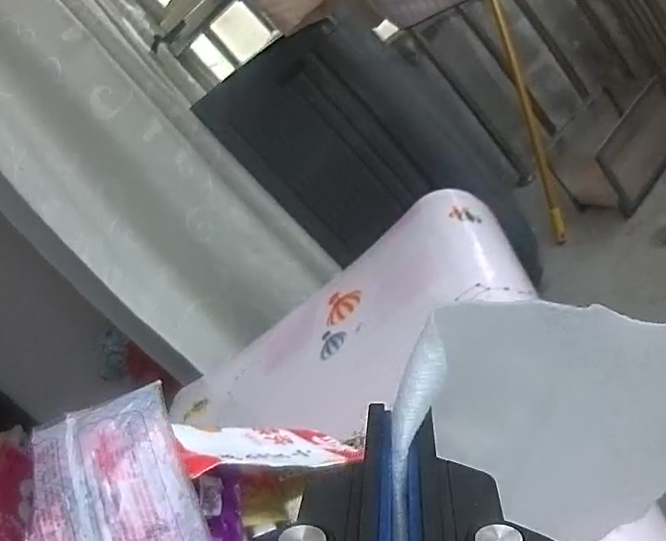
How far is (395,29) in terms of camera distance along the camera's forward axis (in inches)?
59.63

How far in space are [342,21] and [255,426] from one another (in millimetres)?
779

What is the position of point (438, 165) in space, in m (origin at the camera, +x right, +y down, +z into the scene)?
(0.201, -0.202, 1.113)

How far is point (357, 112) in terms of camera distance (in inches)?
42.66

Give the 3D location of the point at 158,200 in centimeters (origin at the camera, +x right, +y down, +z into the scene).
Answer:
(-32.8, -13.0, 106.7)

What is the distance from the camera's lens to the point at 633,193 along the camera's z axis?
3.801 ft

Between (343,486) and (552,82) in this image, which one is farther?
(552,82)

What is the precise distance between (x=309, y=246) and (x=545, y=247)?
0.562 meters

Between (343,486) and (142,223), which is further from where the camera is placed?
(142,223)

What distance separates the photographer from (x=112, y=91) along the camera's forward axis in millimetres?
1015

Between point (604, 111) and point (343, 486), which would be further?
point (604, 111)

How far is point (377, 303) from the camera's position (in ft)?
2.030

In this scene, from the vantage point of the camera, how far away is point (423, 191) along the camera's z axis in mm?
1136

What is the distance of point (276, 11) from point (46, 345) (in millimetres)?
1732

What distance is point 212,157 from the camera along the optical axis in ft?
3.625

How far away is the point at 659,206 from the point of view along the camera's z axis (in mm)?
1106

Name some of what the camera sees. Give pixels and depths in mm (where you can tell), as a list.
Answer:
- white paper tissue [594, 408]
- yellow-handled broom [512, 61]: 1268 mm
- dark cabinet [363, 147]: 1112 mm

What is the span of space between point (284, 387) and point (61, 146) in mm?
703
